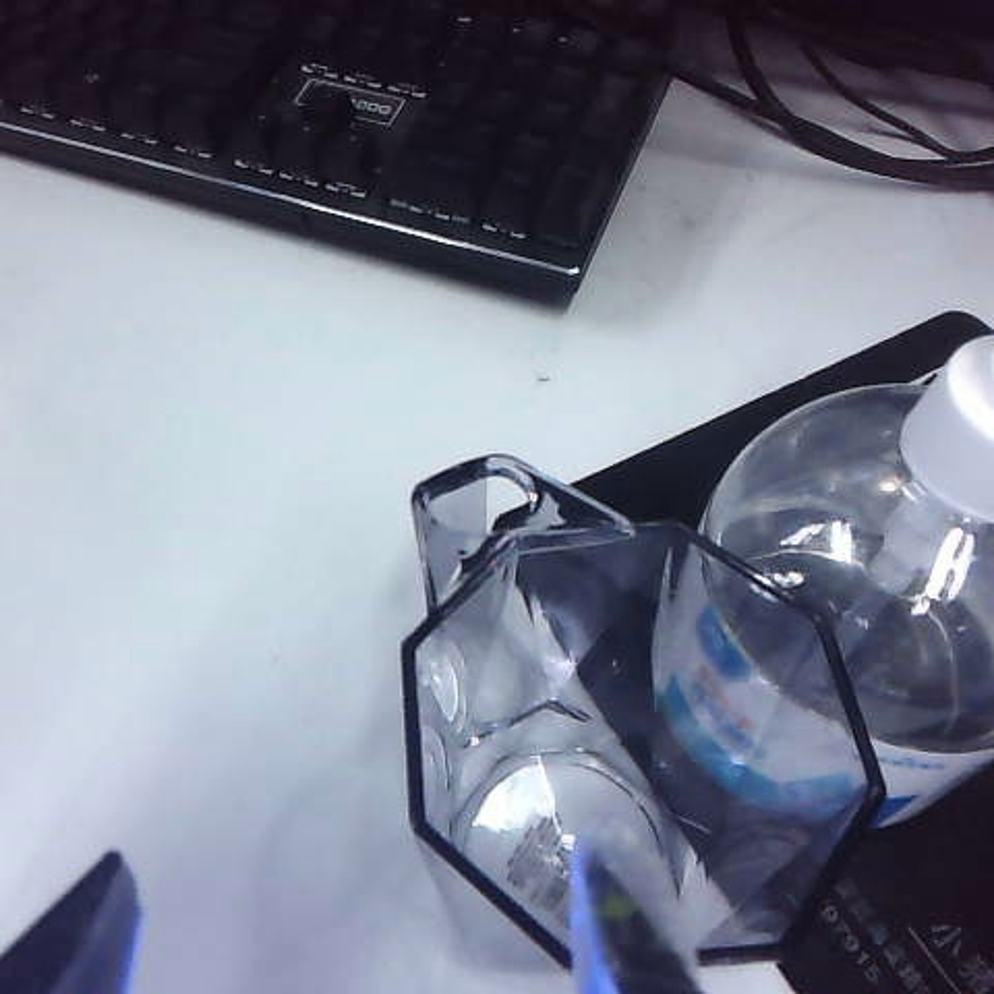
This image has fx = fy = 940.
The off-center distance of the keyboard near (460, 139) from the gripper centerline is 0.009 metres right.
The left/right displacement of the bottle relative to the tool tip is 0.100 metres right.
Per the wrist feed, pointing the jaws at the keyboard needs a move up.
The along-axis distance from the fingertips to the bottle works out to 0.093 metres.
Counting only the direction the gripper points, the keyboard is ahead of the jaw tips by 0.292 metres.
